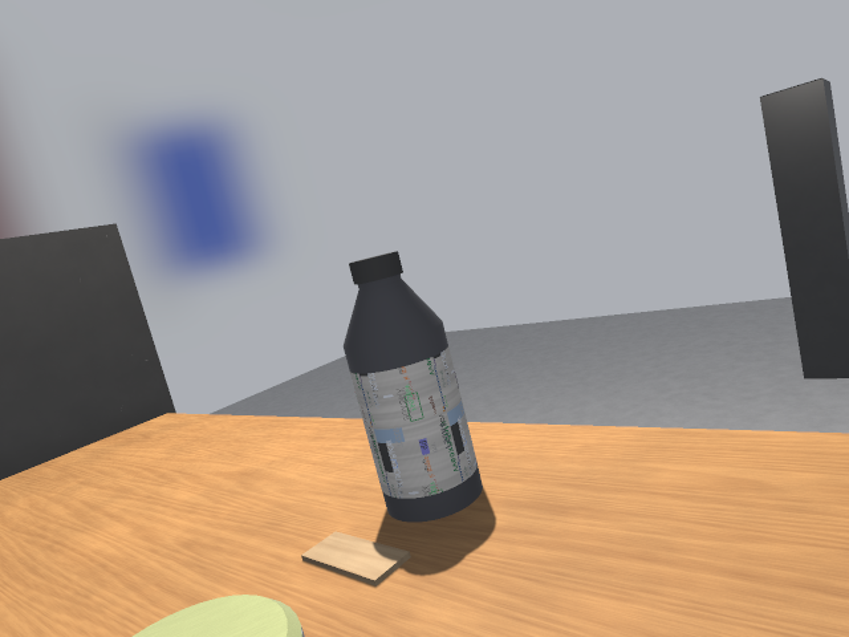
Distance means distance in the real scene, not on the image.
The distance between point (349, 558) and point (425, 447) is 70 millimetres.
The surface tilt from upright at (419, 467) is 0°.
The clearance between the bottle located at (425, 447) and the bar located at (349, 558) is 26 millimetres.
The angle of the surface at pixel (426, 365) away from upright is 0°.
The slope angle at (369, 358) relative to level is 90°.
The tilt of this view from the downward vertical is 82°.
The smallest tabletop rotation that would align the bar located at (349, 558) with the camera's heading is 46°.
